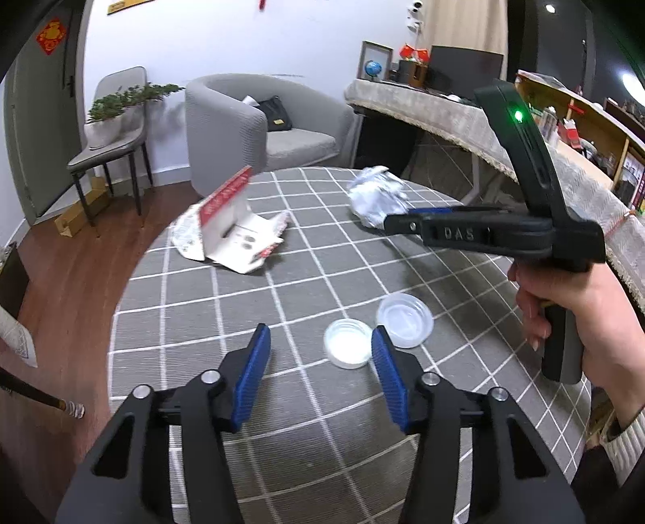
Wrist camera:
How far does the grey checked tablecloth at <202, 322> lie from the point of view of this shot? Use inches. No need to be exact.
6 inches

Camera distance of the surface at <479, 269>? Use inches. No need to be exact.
9 inches

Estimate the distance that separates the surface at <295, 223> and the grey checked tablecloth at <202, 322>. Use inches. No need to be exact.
5 inches

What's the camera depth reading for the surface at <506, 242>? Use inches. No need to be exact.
4 inches

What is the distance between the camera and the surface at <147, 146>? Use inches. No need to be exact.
44 inches

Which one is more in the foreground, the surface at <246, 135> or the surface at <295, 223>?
the surface at <295, 223>

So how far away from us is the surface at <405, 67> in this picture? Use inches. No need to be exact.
47 inches

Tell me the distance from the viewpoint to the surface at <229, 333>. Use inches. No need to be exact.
6 inches

